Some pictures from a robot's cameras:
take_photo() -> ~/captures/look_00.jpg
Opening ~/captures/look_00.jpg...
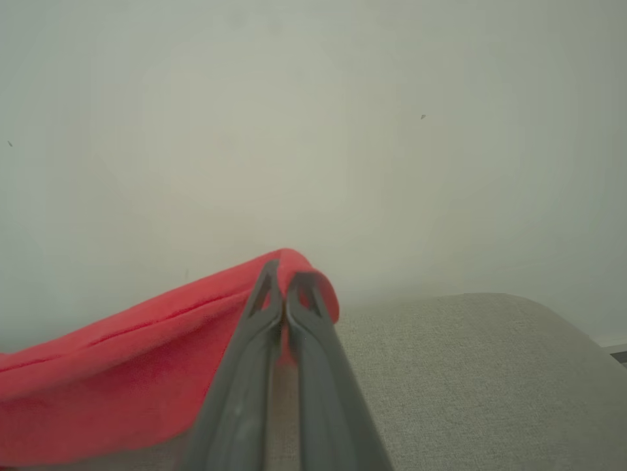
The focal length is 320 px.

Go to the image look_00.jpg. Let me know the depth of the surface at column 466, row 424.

about 25 centimeters

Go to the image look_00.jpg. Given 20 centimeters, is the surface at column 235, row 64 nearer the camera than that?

no

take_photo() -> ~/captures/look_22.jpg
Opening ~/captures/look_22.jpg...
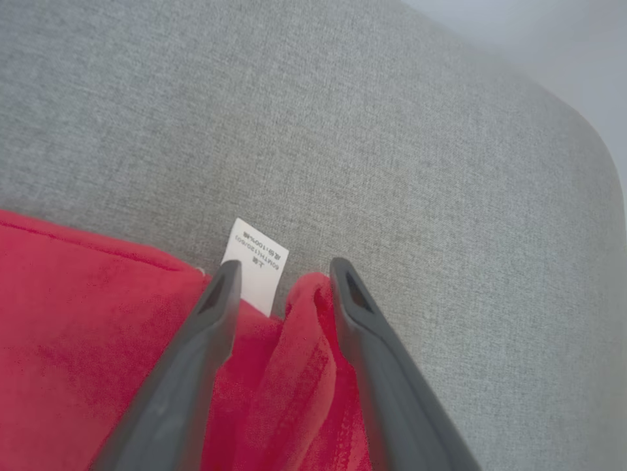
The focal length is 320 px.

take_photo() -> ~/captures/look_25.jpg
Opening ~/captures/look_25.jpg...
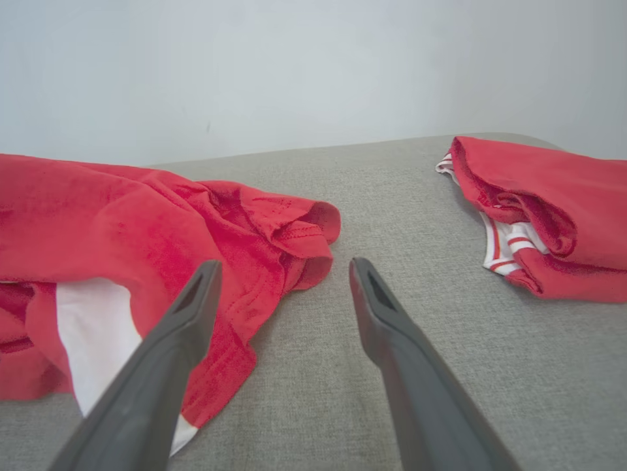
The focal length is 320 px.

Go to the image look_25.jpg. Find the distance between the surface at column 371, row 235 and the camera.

about 25 centimeters

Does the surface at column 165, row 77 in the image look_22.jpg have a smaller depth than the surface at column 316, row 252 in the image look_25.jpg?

yes

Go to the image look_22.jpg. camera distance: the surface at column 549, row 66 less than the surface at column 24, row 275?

no

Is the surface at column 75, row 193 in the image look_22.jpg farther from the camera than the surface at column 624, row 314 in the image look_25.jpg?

no

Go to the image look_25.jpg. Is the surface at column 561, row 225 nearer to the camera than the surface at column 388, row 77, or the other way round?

the surface at column 561, row 225

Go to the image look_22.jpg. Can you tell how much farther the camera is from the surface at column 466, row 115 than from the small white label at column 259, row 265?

about 8 centimeters

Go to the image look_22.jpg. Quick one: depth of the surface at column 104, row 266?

about 11 centimeters

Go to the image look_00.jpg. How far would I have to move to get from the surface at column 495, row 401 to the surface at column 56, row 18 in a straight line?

about 64 centimeters

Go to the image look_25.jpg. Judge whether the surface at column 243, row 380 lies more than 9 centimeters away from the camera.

yes

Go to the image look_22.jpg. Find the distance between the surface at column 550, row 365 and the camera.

about 19 centimeters

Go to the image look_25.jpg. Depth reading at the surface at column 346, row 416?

about 14 centimeters

